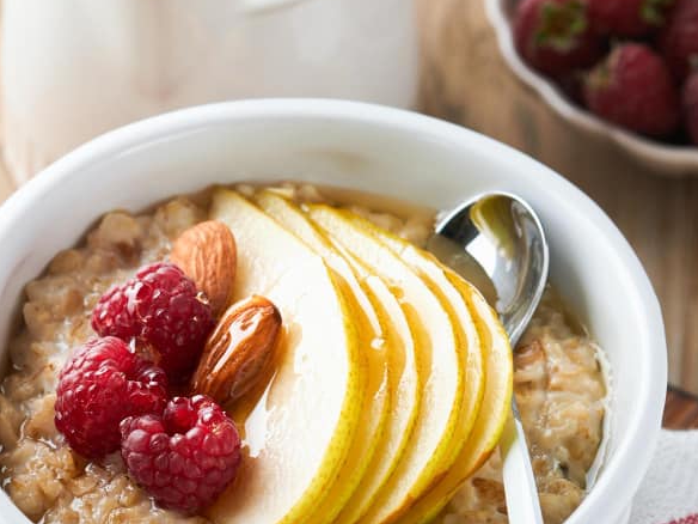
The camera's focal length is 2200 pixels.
Range to the raspberry located at x=104, y=395? Round it.
=> Approximately 37 centimeters.
Relative to the camera, is the spot at x=624, y=91 nearer than the metal spoon? Write 1 for yes and 0 for no.
=> 0
Work out how far the spot at x=280, y=236 is from the camera's viewpoint. Round it.
=> Approximately 40 centimeters.
How far does the spot at x=372, y=479 lie from the point of view of this shot? Round it.
=> Approximately 36 centimeters.
From the metal spoon located at x=518, y=299, how far is the raspberry located at x=104, y=395? Round it.
=> Approximately 8 centimeters.
What is the depth value of the spot at x=402, y=268? Round it.
=> Approximately 39 centimeters.
